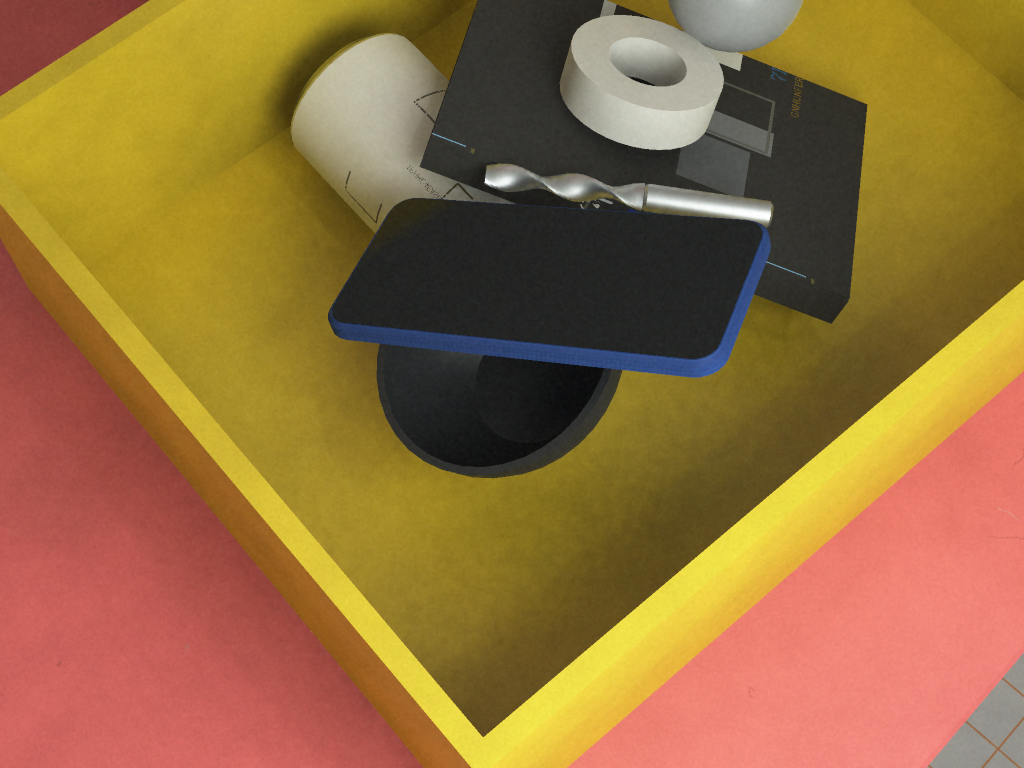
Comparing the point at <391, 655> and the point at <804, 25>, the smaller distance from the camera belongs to the point at <391, 655>.
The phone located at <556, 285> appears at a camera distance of 0.569 m.
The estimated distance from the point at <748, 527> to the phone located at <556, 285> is 0.107 m.
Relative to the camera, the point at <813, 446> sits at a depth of 0.671 m.
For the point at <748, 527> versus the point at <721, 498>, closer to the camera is the point at <748, 527>.
